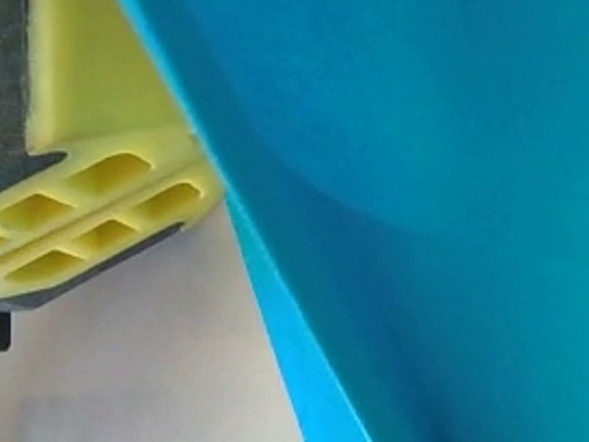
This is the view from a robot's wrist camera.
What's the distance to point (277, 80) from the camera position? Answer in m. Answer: 0.086 m
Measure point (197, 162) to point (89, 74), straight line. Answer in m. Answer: 0.024 m
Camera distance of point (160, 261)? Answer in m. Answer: 0.181 m
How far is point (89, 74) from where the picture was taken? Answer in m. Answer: 0.115 m
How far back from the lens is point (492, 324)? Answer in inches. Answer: 3.4 in
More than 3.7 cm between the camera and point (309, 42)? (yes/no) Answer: yes
